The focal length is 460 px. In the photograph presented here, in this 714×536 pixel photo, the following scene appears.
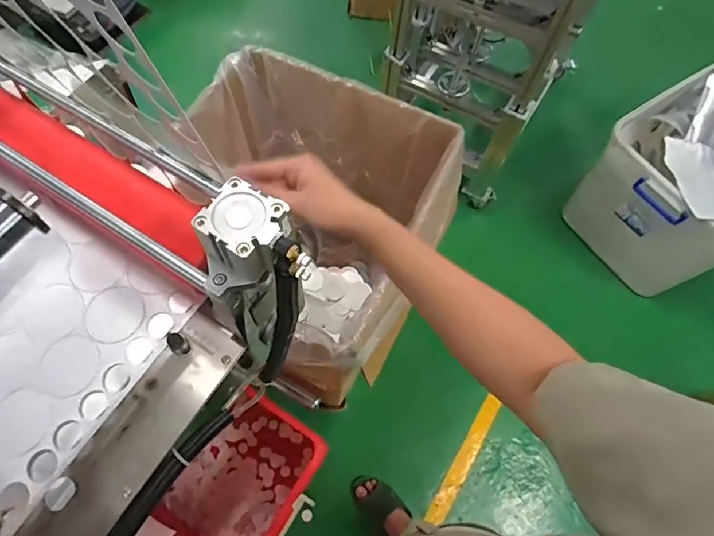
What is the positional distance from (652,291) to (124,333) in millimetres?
1622

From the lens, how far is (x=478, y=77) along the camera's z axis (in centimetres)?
145.5

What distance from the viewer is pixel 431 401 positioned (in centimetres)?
141.0

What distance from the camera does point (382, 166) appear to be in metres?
1.136

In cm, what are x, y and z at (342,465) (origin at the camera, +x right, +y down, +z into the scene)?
(-4.6, 56.6, 131.1)

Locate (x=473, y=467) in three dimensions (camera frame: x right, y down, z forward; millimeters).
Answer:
(334, 580, 1355)

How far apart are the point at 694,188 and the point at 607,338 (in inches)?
25.54

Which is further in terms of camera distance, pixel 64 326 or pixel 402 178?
pixel 402 178

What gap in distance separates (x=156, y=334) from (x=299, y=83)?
0.737 meters

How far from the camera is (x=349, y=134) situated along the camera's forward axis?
1.080 m

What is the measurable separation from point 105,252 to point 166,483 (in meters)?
0.262

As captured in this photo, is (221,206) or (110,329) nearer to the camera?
(221,206)

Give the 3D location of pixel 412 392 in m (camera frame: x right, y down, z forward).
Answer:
(0.164, 0.377, 1.403)

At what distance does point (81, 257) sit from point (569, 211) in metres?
1.563

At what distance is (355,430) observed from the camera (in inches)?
53.05

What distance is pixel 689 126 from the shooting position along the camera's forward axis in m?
1.408

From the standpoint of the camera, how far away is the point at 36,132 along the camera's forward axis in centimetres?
49.3

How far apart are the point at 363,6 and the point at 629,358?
1.800 m

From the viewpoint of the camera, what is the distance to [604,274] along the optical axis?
1.673 meters

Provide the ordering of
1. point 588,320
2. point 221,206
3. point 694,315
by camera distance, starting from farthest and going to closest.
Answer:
point 588,320, point 694,315, point 221,206

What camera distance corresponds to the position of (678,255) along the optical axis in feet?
4.602

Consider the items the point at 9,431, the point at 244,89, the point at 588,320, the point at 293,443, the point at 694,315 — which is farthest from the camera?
the point at 588,320

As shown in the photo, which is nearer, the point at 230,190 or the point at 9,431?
the point at 230,190
